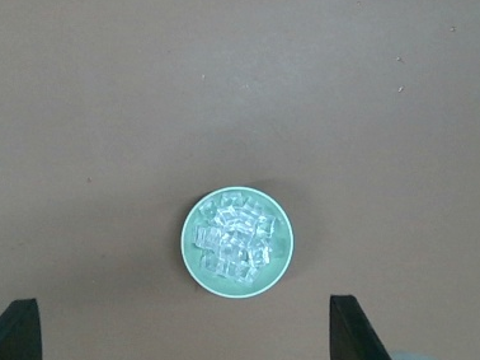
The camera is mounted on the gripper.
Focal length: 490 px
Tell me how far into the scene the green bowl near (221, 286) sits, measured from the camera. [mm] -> 595
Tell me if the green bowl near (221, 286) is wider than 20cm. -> no
